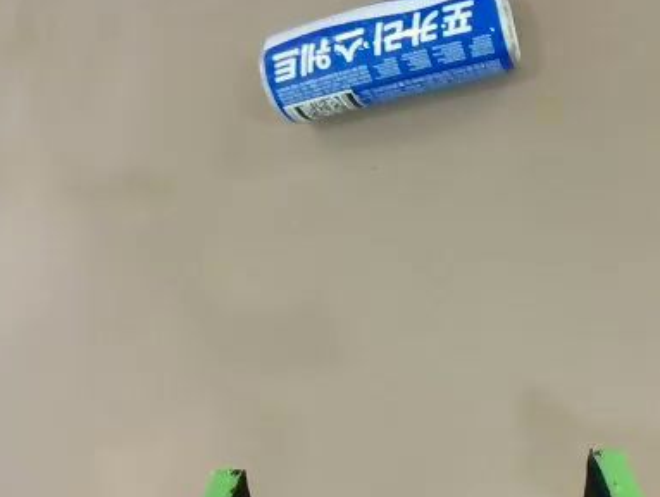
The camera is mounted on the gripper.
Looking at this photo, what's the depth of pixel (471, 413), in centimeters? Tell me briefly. Pixel (471, 413) sits 30.7 centimeters from the camera.
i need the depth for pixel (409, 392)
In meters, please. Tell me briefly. The estimated depth of pixel (409, 392) from the camera is 0.324 meters.
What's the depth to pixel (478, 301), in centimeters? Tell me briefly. Pixel (478, 301) sits 31.0 centimeters from the camera.
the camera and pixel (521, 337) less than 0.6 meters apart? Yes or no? Yes.
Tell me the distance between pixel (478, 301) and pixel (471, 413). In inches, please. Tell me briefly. The segment joining pixel (478, 301) and pixel (471, 413) has a length of 2.3 inches.
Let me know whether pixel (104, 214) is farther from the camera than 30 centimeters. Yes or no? Yes.
